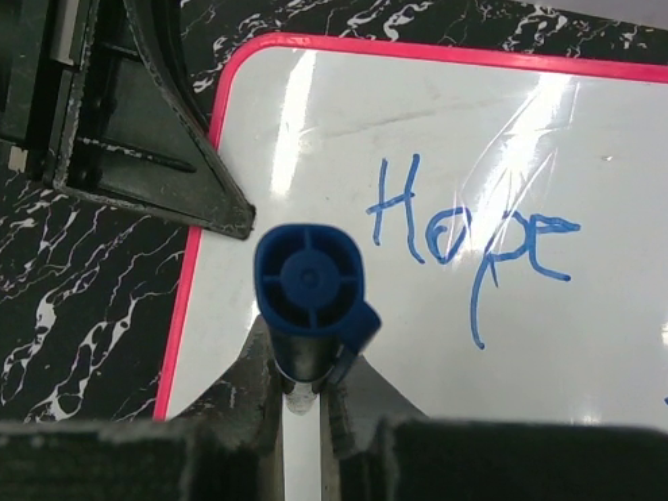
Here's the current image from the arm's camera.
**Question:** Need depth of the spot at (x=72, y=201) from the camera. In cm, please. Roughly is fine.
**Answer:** 44 cm

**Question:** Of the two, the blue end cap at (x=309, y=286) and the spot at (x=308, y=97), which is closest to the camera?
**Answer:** the blue end cap at (x=309, y=286)

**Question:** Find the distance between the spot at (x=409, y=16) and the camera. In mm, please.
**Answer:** 573 mm

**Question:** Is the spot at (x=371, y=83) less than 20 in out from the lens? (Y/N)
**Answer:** Y

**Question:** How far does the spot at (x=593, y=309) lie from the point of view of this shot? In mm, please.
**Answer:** 199 mm

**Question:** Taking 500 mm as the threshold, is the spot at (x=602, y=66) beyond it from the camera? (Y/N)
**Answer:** N

